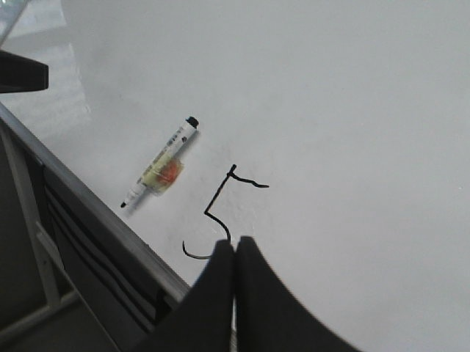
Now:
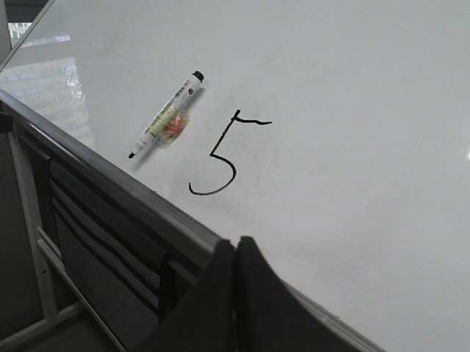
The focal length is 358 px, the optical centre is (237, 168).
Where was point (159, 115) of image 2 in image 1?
[152, 164]
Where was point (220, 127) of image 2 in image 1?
[215, 181]
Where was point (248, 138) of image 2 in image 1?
[244, 200]
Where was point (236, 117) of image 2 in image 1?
[231, 173]
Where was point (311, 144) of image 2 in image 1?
[309, 219]
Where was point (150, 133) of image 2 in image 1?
[142, 183]
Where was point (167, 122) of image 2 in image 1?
[159, 172]
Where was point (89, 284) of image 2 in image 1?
[88, 290]
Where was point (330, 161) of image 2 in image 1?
[328, 244]
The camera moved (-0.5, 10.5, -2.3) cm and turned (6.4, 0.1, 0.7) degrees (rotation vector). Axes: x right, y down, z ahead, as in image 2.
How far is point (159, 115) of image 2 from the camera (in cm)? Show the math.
Match in image 1: (152, 164)
Lens distortion: small
Without the rotation = (152, 164) rotated by (-6.4, -0.1, -0.7) degrees = (151, 205)
Parallax in y = 205 - 115 = 90 px
Pixels from centre = 205 - 168 = 37 px
Depth = (focal length * move down - pixels from centre * move ahead) / parallax = (358 * 10.5 - 37 * (-2.3)) / 90 = (3759 - (-85.1)) / 90 = 3844.1 / 90 = 42.7 cm
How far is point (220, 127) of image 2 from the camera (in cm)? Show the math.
Match in image 1: (215, 181)
Lens distortion: small
Without the rotation = (215, 181) rotated by (-6.4, -0.1, -0.7) degrees = (215, 222)
Parallax in y = 222 - 127 = 95 px
Pixels from centre = 222 - 168 = 54 px
Depth = (focal length * move down - pixels from centre * move ahead) / parallax = (358 * 10.5 - 54 * (-2.3)) / 95 = (3759 - (-124.2)) / 95 = 3883.2 / 95 = 40.9 cm
